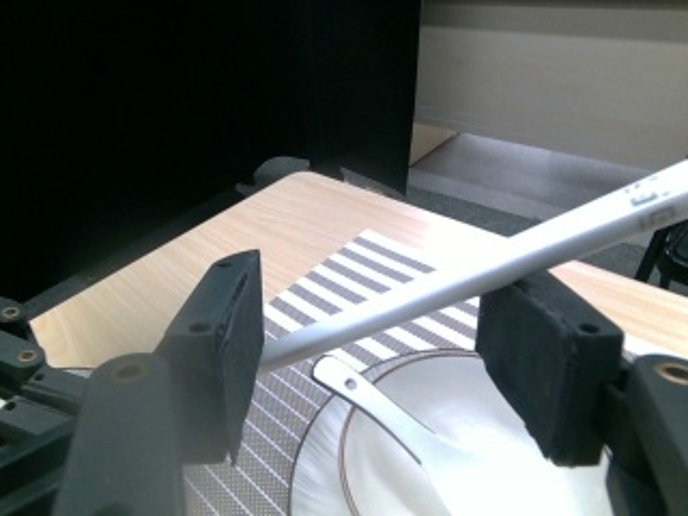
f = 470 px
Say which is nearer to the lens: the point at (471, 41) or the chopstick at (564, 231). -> chopstick at (564, 231)
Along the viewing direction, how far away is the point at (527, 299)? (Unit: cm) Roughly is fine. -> 8
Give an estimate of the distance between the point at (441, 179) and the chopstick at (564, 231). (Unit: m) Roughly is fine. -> 1.87
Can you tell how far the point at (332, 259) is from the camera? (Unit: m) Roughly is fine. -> 0.45
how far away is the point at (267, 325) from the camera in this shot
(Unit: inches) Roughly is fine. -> 15
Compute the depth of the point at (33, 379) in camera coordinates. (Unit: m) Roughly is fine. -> 0.13
